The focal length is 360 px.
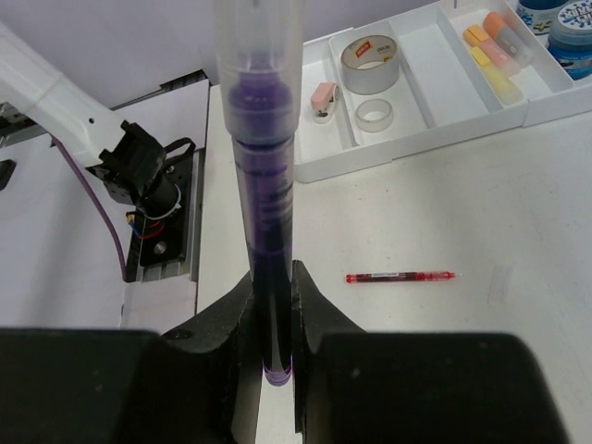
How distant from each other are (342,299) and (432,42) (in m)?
0.448

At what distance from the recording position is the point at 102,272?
0.541 metres

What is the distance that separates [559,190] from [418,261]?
17.7 cm

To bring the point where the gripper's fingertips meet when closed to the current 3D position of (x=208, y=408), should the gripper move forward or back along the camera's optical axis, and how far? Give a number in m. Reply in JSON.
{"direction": "back", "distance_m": 0.090}

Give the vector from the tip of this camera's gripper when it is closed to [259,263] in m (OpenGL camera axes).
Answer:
(-0.002, 0.009, 0.072)

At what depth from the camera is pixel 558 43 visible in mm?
445

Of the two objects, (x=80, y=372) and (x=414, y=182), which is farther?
(x=414, y=182)

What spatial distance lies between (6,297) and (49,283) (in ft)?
0.268

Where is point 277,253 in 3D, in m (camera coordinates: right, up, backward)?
(-0.004, -0.005, -0.075)

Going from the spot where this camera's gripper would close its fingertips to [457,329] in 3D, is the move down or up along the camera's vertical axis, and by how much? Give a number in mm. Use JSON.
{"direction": "down", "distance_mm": 86}

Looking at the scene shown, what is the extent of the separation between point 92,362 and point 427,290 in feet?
1.295

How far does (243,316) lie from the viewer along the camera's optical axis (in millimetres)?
88

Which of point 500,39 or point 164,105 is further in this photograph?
point 164,105

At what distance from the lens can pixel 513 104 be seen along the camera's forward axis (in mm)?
468

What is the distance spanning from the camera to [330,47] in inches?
23.60

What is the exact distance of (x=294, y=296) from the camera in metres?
0.106

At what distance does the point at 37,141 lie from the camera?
0.789 meters

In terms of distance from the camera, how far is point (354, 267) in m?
0.427

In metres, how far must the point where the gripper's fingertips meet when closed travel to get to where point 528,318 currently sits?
0.313

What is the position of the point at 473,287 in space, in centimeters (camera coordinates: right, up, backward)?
(18.5, -6.3, -37.7)

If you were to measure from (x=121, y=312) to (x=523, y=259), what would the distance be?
49.9 centimetres

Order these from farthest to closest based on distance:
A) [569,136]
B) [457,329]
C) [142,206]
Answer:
1. [142,206]
2. [569,136]
3. [457,329]

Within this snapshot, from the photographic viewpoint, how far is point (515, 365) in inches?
1.30

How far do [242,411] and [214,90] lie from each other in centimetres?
69.7

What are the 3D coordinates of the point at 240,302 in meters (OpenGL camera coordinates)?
(-0.015, -0.020, -0.097)

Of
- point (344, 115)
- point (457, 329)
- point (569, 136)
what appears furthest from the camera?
point (344, 115)

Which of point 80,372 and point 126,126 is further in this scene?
point 126,126
